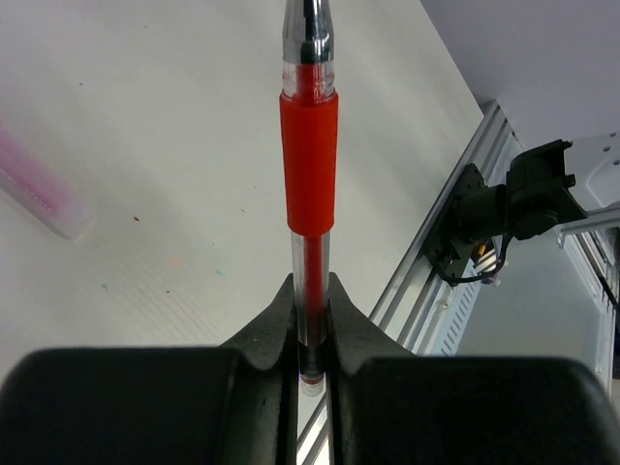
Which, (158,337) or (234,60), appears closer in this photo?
(158,337)

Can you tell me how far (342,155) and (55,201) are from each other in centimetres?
26.1

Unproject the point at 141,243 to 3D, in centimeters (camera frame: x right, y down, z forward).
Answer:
(-11.7, 0.6, 25.5)

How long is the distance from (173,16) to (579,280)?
85.6 cm

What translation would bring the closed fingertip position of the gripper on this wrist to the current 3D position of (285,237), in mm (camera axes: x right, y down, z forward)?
(-25, -16, 183)

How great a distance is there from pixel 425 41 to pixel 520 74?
19.8 cm

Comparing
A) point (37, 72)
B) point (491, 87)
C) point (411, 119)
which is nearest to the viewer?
point (37, 72)

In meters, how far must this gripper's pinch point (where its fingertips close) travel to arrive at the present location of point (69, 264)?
0.166

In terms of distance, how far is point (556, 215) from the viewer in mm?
395

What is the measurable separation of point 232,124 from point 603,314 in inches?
35.19

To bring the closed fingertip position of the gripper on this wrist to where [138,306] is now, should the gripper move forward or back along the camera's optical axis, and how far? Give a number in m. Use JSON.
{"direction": "forward", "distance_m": 0.097}

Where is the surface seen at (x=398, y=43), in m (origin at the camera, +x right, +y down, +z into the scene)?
(0.114, -0.263, 0.518)

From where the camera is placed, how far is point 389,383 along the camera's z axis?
1.61 inches

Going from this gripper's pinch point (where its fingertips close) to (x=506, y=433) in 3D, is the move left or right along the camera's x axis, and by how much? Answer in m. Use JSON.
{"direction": "right", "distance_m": 0.017}

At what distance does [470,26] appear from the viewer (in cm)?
63.1

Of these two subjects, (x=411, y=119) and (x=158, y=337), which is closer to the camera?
(x=158, y=337)

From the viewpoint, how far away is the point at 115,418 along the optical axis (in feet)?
0.103

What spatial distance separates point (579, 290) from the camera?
0.764m

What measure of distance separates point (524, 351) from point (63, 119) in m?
0.626

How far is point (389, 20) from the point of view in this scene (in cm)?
51.5

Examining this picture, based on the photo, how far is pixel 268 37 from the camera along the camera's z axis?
36.7 cm

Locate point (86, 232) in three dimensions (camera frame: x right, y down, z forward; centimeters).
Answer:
(-14.4, -0.2, 23.6)

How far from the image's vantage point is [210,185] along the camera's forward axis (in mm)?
296

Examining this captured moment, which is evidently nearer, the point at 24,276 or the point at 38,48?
the point at 24,276

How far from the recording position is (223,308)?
283mm

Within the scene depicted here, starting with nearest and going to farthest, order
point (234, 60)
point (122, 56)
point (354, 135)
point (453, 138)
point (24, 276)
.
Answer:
point (24, 276) → point (122, 56) → point (234, 60) → point (354, 135) → point (453, 138)

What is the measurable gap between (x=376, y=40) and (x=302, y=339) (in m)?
0.475
